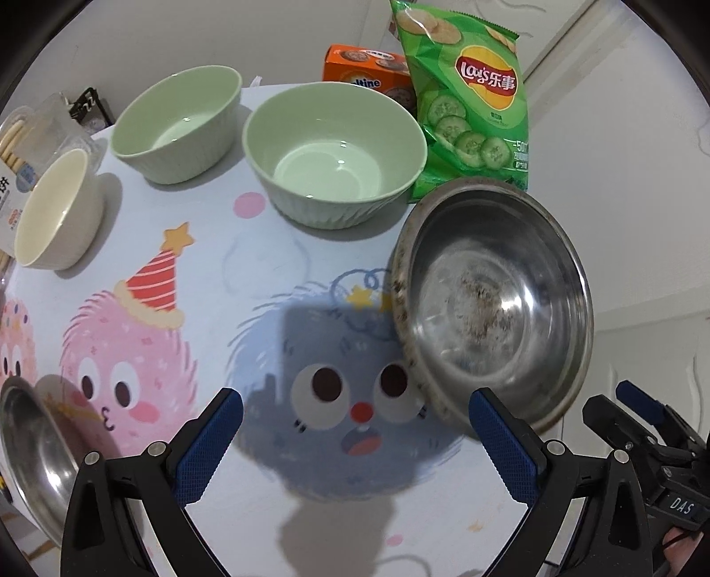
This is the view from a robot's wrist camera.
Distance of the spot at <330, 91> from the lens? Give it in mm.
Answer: The camera's distance to the spot at <330, 91> comes out to 155 mm.
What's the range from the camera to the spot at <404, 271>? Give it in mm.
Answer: Looking through the camera, the spot at <404, 271> is about 142 mm away.
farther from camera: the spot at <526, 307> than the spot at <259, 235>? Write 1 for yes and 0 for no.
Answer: 1
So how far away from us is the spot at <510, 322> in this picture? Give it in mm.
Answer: Relative to the camera, the spot at <510, 322> sits at a depth of 210 mm.
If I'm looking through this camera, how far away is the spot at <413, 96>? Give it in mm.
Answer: The camera sees the spot at <413, 96> at a depth of 199 mm.
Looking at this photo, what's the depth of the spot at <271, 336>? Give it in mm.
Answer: Relative to the camera, the spot at <271, 336> sits at a depth of 175 mm.
